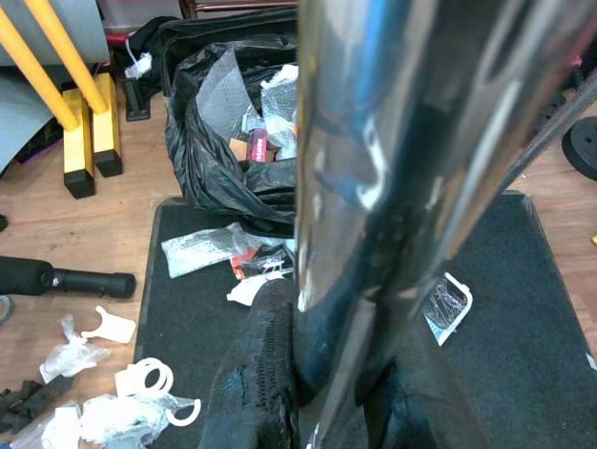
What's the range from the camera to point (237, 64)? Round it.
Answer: That's 77 centimeters.
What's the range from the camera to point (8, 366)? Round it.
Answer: That's 72 centimeters.
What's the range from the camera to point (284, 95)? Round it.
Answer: That's 78 centimeters.
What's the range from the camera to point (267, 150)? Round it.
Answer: That's 81 centimeters.
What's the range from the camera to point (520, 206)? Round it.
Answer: That's 90 centimeters.
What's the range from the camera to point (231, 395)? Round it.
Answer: That's 6 centimeters.
